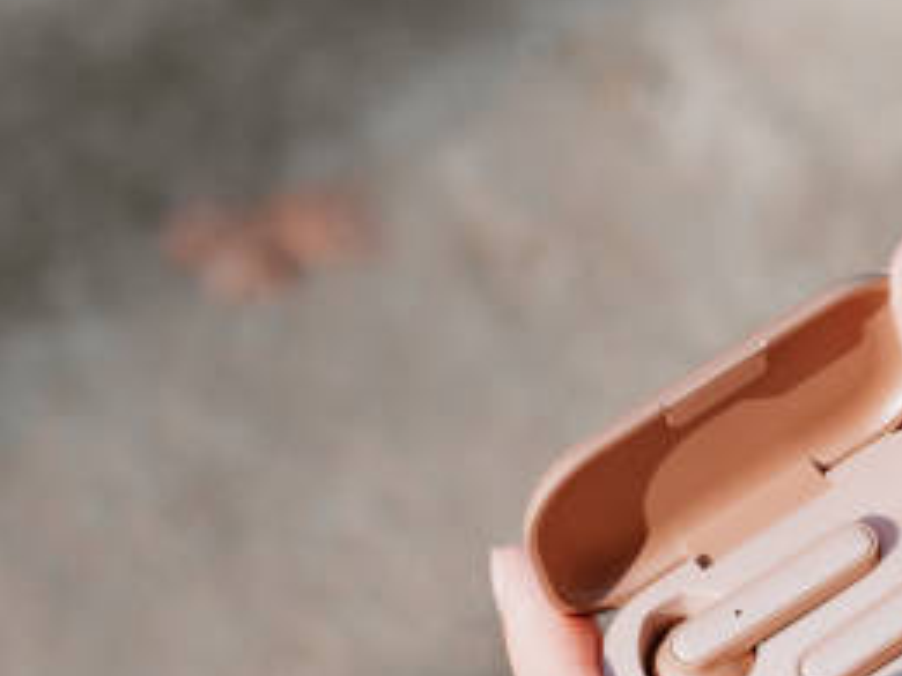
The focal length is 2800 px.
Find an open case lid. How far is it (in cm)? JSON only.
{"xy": [723, 448], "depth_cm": 40.0}
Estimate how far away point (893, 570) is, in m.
0.40
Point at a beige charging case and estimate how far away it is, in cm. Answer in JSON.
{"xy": [785, 556], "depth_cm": 40.2}
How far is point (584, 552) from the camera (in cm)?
40.1
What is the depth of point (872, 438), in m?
0.41
